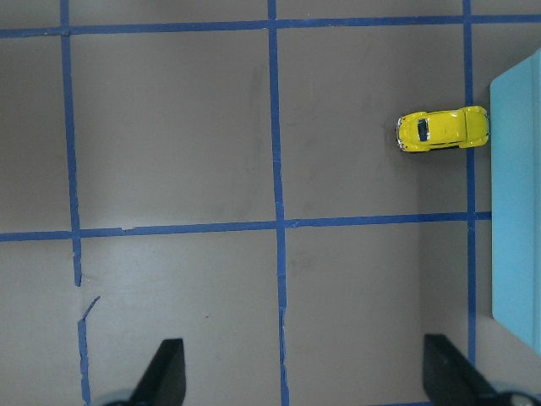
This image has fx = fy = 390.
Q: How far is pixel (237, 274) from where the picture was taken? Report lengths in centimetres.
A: About 48.2 cm from the camera.
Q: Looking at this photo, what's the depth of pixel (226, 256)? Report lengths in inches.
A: 18.9 in from the camera.
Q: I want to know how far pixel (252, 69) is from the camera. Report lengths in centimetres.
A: Close to 46.9 cm.
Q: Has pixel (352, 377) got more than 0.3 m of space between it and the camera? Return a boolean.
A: True
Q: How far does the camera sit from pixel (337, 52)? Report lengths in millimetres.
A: Estimated at 471 mm.
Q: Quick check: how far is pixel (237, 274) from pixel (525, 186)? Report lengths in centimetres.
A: Somewhere around 33.4 cm.
